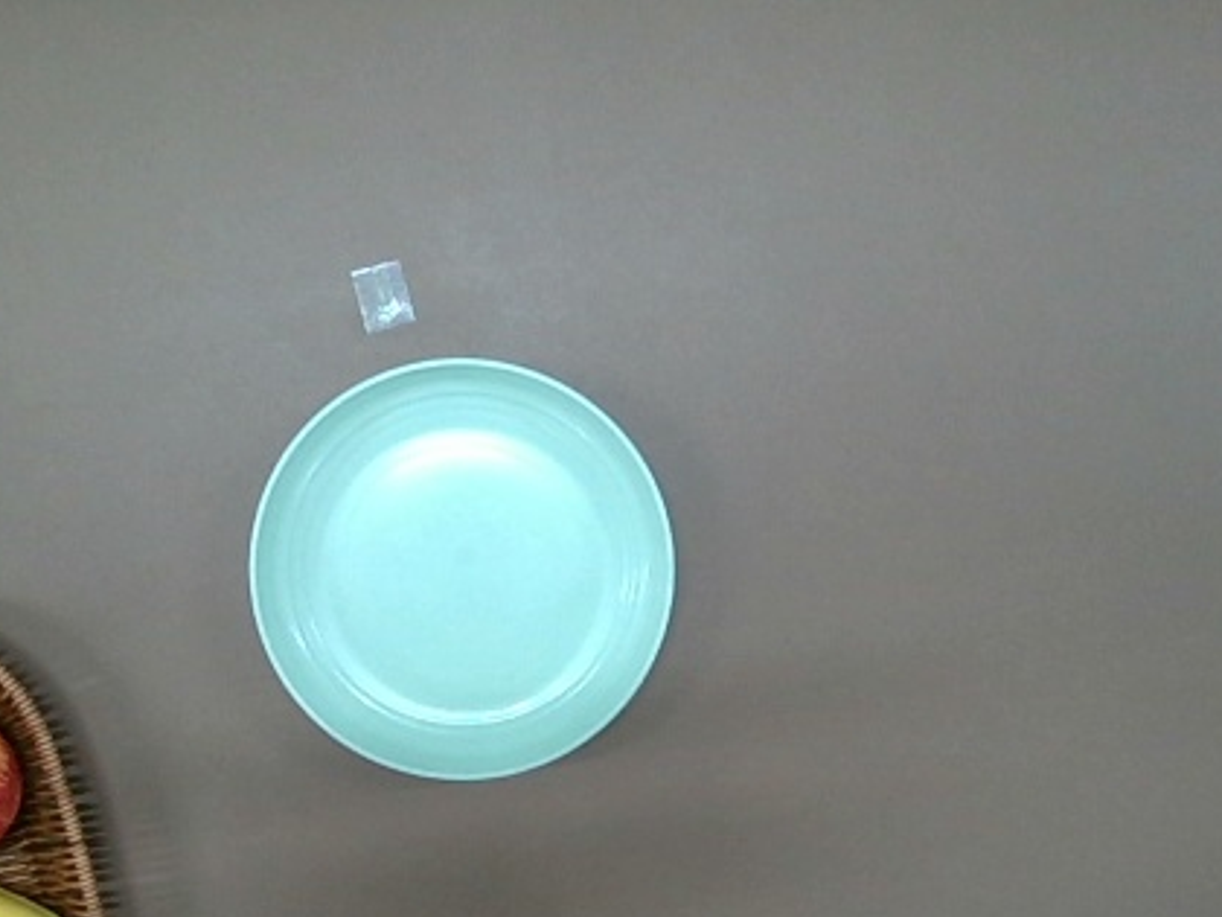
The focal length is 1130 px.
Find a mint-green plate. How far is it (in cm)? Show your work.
Position in the image: (461, 542)
Endpoints: (251, 569), (673, 569)
Size in pixels = 673 − 251 = 422 px
Actual size ≈ 19.7 cm
Depth = focal length × actual size ÷ size in pixels = 1130 × 19.7 ÷ 422 = 52.8 cm
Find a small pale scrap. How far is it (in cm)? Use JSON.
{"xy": [382, 289], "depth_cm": 53.6}
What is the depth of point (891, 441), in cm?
54.6
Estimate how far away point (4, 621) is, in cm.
55.2
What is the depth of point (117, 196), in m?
0.53
